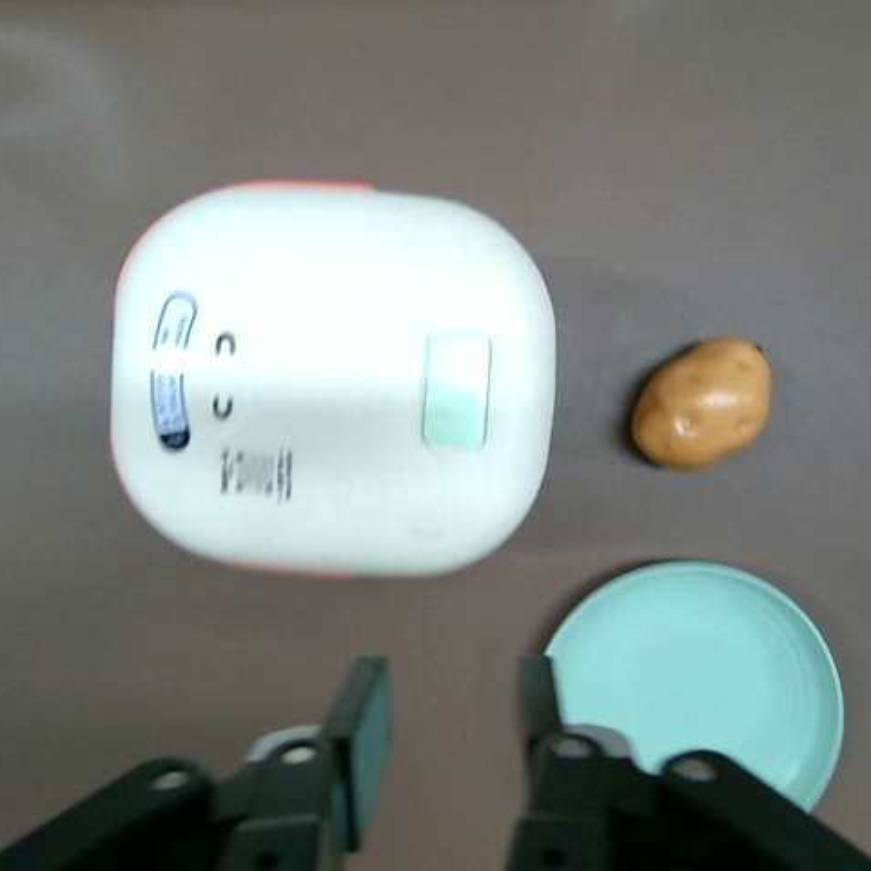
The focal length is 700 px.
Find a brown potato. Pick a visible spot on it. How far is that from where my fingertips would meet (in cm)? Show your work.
Where the fingertips would meet: pixel (459, 677), depth ≈ 15.5 cm
Brown potato: pixel (701, 401), depth ≈ 40.6 cm
Forward = object depth − fingertip depth = 40.6 − 15.5 = 25.1 cm
Right of the fingertips ≈ 12.4 cm
Down from the fingertips ≈ -7.4 cm
Straight-line distance = √(forward² + right² + down²) = √(25.1² + 12.4² + (-7.4)²) = 29.0 cm
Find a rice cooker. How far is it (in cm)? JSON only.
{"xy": [334, 381], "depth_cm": 27.9}
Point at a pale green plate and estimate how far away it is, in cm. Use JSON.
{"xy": [697, 683], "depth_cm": 45.8}
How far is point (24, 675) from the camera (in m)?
0.478
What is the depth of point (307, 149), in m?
0.458
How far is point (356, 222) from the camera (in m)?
0.280
